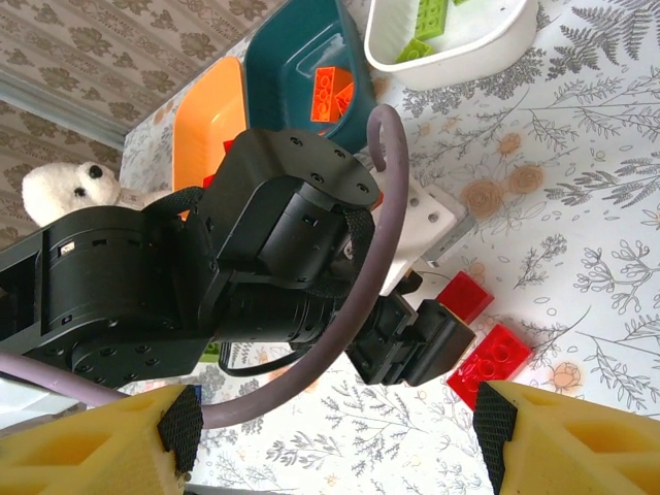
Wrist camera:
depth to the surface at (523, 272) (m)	0.329
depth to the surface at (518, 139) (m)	0.360
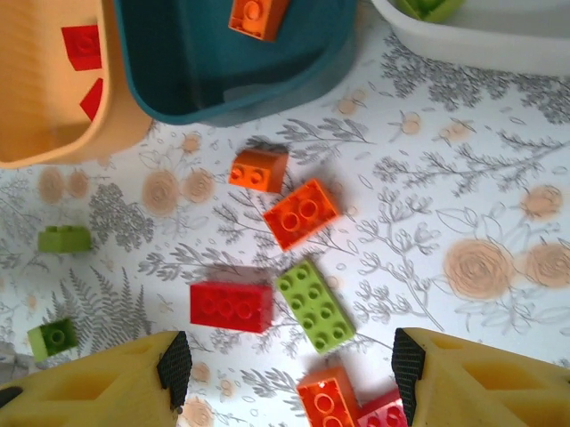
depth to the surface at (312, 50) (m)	0.259
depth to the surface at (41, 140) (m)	0.349
